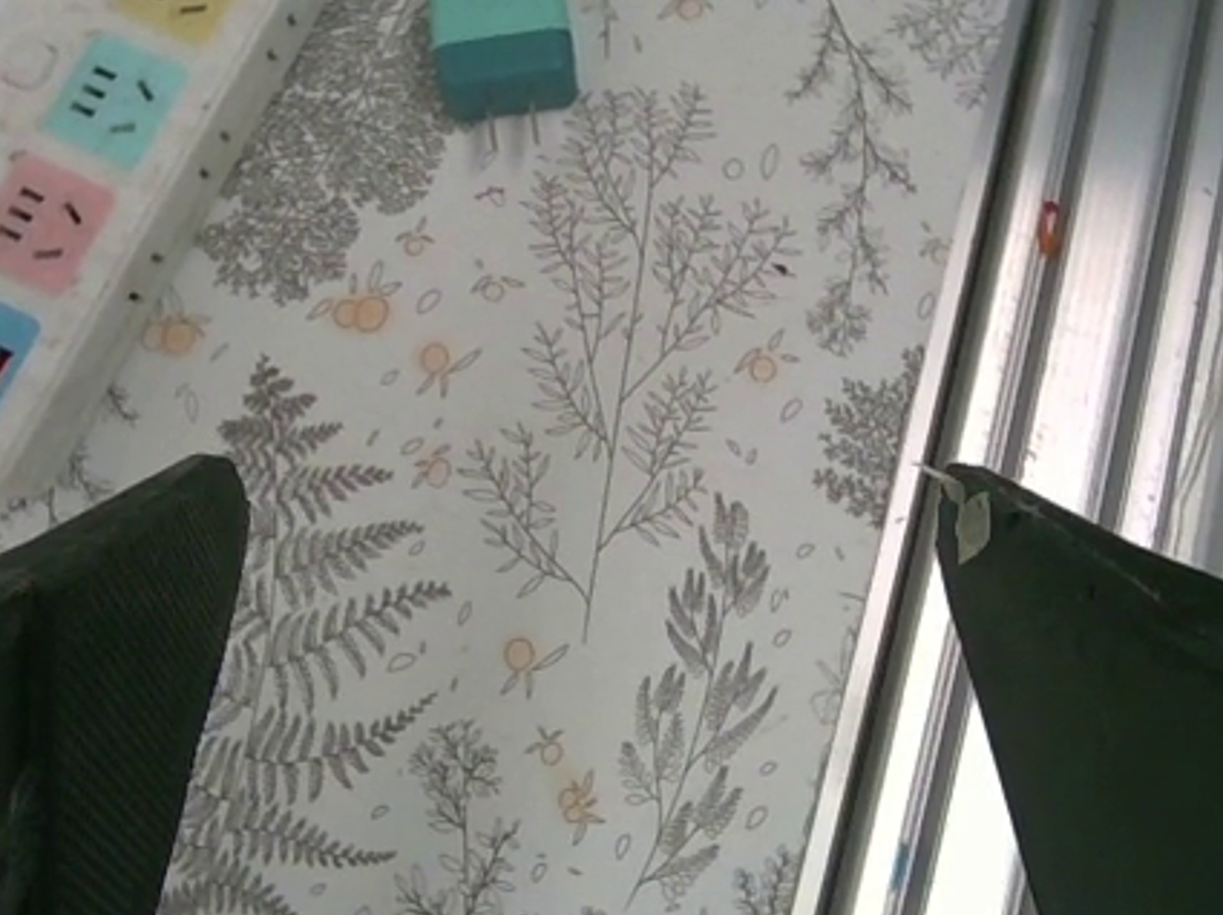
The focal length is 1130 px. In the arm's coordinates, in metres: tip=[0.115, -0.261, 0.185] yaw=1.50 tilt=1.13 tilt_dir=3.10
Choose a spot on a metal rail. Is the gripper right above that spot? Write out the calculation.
Metal rail: pixel (1106, 228)
Where the gripper would land: (632, 566)
Error right in the image ≈ 0.142 m
Error up in the image ≈ 0.098 m
Image right, in the arm's axes = (cos(yaw), sin(yaw)) = (cos(1.50), sin(1.50)) = (0.071, 0.997)
Image up, in the arm's axes = (-sin(yaw), cos(yaw)) = (-0.997, 0.071)
Move = error right · image right + error up · image up = 0.142 · (0.071, 0.997) + 0.098 · (-0.997, 0.071) = (-0.088, 0.149) m
Target = tip + move = (0.115, -0.261) + (-0.088, 0.149) = (0.027, -0.112) m
Distance to move = √((-0.088)² + 0.149²) = 0.173 m
Lined up (within 0.02 m)? 0.173 ≥ 0.02, so no
